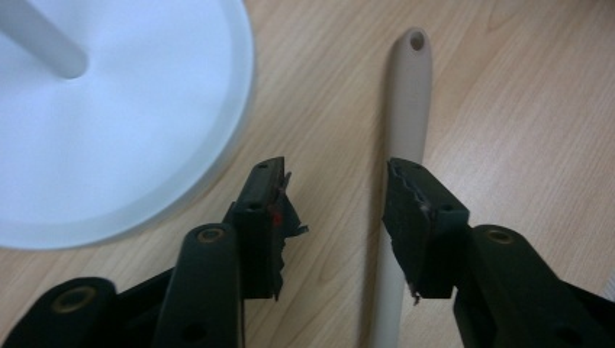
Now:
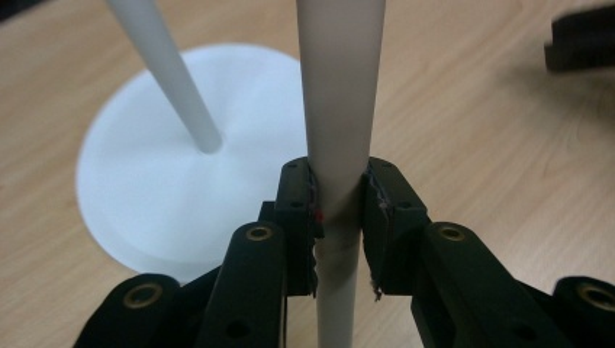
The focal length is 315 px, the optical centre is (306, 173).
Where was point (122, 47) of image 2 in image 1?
out of view
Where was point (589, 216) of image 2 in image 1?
[538, 68]
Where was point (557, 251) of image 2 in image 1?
[508, 113]
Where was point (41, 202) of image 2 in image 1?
out of view
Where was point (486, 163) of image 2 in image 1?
[424, 27]
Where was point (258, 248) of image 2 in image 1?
on the gripper
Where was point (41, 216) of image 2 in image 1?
out of view
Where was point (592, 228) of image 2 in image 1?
[541, 80]
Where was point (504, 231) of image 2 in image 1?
[451, 102]
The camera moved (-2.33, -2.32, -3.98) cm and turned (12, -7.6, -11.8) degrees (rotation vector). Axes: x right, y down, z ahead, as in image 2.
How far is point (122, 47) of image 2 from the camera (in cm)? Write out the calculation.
Match in image 1: out of view, so can't triangulate
Estimated depth: about 30.9 cm
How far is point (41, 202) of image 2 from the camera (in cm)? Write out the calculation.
Match in image 1: out of view, so can't triangulate
Estimated depth: about 24.3 cm
